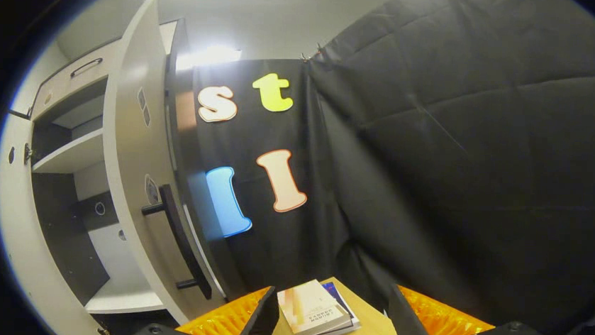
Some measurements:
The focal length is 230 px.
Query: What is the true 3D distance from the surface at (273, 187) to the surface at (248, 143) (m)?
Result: Roughly 0.260m in a straight line.
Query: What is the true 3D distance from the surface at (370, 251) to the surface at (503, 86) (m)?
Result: Roughly 0.933m in a straight line.
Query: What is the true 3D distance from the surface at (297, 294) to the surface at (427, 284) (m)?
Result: Roughly 0.529m in a straight line.
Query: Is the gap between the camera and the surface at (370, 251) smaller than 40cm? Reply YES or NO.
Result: NO.
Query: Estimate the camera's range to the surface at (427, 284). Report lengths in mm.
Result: Roughly 674mm.
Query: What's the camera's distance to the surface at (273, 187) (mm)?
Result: Around 1019mm.
